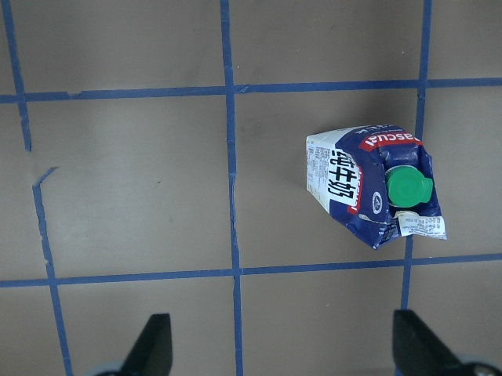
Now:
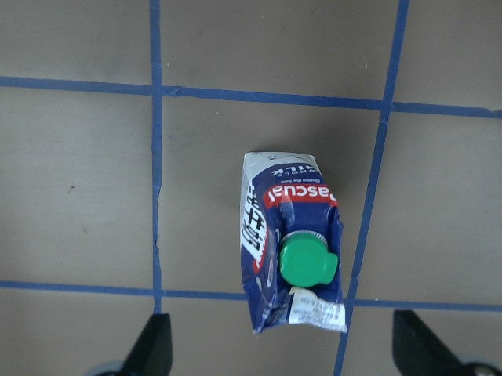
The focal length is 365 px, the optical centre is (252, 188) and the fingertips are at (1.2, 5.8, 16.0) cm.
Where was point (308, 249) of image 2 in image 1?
[409, 177]
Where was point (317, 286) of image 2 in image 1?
[418, 206]
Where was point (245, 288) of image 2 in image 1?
[350, 226]
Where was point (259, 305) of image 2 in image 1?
[371, 230]
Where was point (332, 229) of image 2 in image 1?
[422, 161]
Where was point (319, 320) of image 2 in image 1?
[425, 231]
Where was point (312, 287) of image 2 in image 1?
[414, 208]
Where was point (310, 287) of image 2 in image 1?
[412, 208]
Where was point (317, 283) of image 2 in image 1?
[418, 203]
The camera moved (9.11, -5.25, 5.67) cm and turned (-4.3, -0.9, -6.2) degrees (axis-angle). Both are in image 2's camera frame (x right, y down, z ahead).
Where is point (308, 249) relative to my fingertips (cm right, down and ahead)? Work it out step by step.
Match in image 1: (409, 177)
Lens distortion: small
Corrected for the turn = (409, 177) rotated by (4.3, 0.9, 6.2) degrees = (418, 167)
Parallax in x = 418 − 308 = 110 px
Pixels from centre = 418 − 252 = 166 px
Depth = (focal length × move right − pixels from centre × move ahead) / parallax = (365 × 9.11 − 166 × 5.67) / 110 = (3325.15 − 941.22) / 110 = 2383.93 / 110 = 21.7 cm
Right of the camera = (x − centre x) × depth / focal length = (308 − 252) × 21.7 / 365 = 3.3 cm
Down from the camera = (y − centre y) × depth / focal length = (249 − 188) × 21.7 / 365 = 3.6 cm
Offset = (right, down, depth) − fingertips = (3.3, 3.6, 21.7) − (1.2, 5.8, 16.0) = (2.1, -2.2, 5.7) cm
If I closed now, would that point be between the fingertips? no
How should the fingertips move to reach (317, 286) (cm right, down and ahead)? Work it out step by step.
Match in image 1: (418, 206)
Lens distortion: small
Corrected for the turn = (418, 206) rotated by (4.3, 0.9, 6.2) degrees = (423, 197)
Parallax in x = 423 − 317 = 106 px
Pixels from centre = 423 − 252 = 171 px
Depth = (focal length × move right − pixels from centre × move ahead) / parallax = (365 × 9.11 − 171 × 5.67) / 106 = (3325.15 − 969.57) / 106 = 2355.58 / 106 = 22.2 cm
Right of the camera = (x − centre x) × depth / focal length = (317 − 252) × 22.2 / 365 = 4.0 cm
Down from the camera = (y − centre y) × depth / focal length = (286 − 188) × 22.2 / 365 = 6.0 cm
Offset = (right, down, depth) − fingertips = (4.0, 6.0, 22.2) − (1.2, 5.8, 16.0) = (2.8, 0.2, 6.2) cm
If I closed now, would that point be between the fingertips? no
